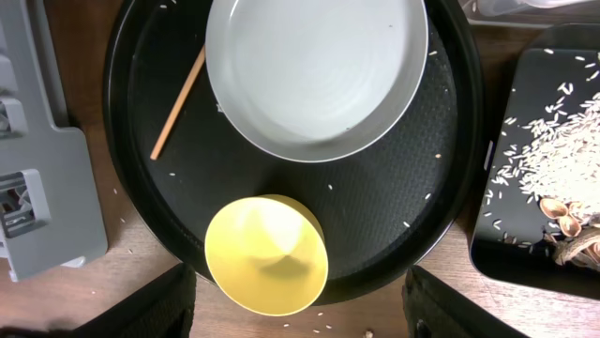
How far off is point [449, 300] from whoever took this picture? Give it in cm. ~6.9 cm
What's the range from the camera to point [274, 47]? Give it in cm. ~27.2 cm
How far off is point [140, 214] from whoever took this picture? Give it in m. ~0.341 m
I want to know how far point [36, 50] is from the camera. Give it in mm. ~313 mm
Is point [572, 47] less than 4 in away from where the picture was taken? No
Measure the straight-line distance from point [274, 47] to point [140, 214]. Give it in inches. ~9.2 in
